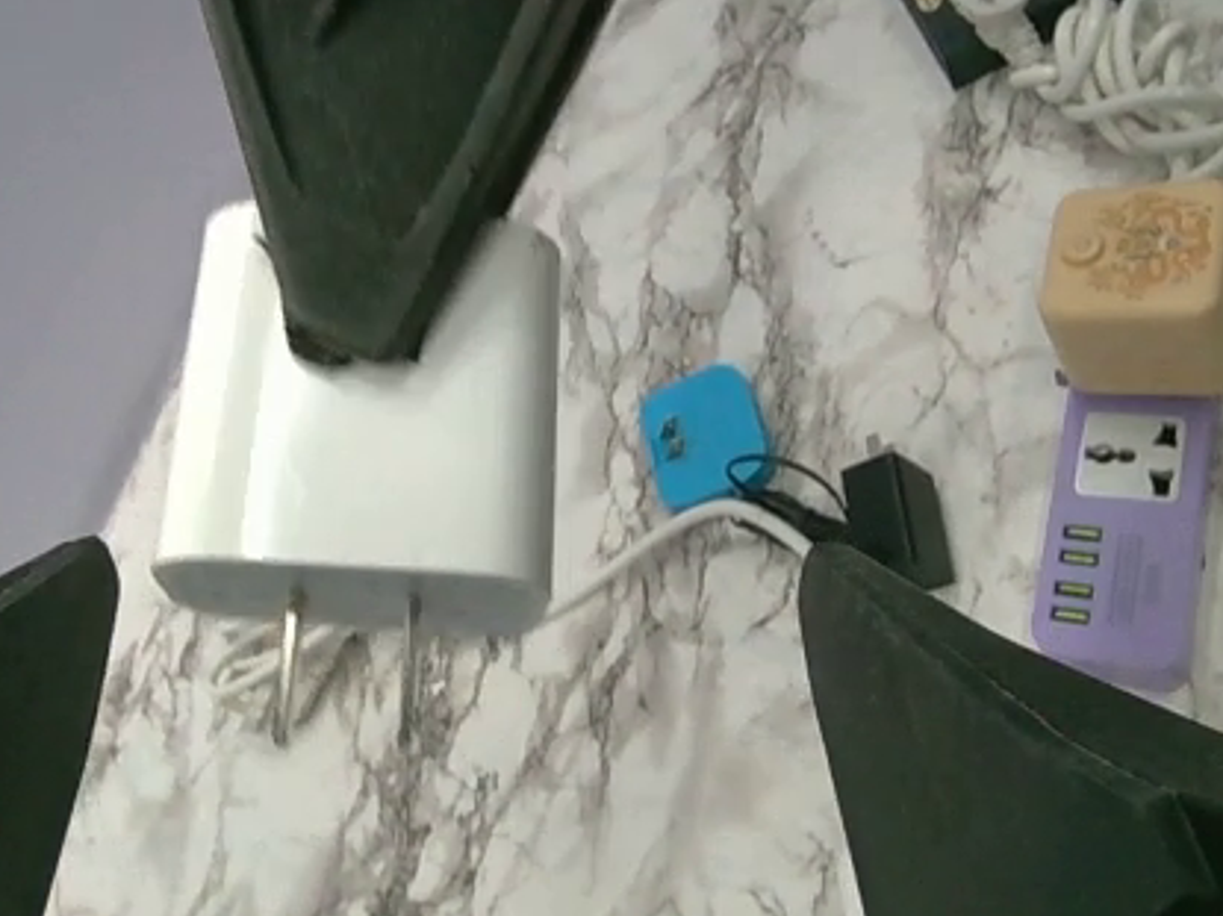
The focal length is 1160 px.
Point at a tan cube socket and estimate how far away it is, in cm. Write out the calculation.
Location: (1150, 272)
Edges: (1144, 187), (1144, 393)
Apparent size = 393 − 187 = 206 px
Real size ≈ 7.3 cm
Distance = focal length × real size ÷ apparent size = 1160 × 7.3 ÷ 206 = 41.1 cm
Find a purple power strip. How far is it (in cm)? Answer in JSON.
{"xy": [1124, 558], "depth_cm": 40.9}
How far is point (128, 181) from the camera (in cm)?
77.4
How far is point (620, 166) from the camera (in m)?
0.665
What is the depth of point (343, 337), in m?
0.114
